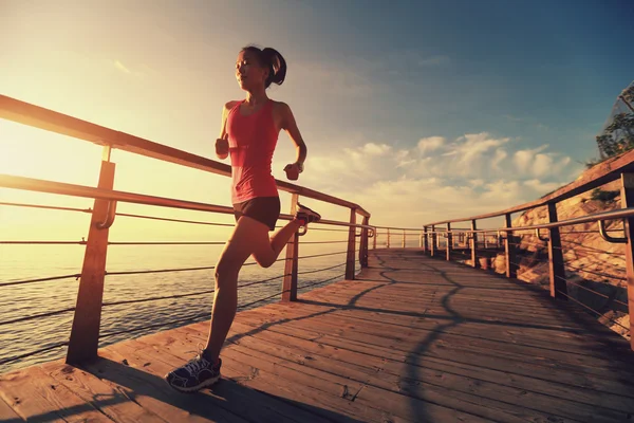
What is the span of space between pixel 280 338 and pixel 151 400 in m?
0.91

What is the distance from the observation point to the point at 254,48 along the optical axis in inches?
63.6

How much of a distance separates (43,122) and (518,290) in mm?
4989

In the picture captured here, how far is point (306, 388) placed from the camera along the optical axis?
4.27 ft

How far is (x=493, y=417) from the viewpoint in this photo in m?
1.10

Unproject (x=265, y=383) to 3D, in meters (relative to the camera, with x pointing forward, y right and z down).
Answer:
(1.34, -0.25, 0.83)

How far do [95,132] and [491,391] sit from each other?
2.32 meters

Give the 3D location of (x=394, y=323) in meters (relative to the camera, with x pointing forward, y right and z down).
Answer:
(2.39, 0.67, 0.96)

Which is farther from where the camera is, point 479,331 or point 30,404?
point 479,331

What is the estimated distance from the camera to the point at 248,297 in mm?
17938

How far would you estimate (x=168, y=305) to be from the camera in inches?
613

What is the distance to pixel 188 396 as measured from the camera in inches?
48.1

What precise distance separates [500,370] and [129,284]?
93.0 ft

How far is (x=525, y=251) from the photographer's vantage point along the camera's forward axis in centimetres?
1545

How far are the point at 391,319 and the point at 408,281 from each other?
234 centimetres

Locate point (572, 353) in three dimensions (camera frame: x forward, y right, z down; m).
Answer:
(1.73, 1.59, 0.89)

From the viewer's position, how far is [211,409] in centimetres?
112

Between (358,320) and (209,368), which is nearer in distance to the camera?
(209,368)

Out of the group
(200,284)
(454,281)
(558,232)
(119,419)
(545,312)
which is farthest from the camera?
(200,284)

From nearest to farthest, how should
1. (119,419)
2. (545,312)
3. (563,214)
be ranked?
(119,419) → (545,312) → (563,214)

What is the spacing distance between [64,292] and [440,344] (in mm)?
24310

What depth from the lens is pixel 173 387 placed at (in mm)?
1192

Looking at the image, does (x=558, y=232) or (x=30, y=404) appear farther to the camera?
(x=558, y=232)
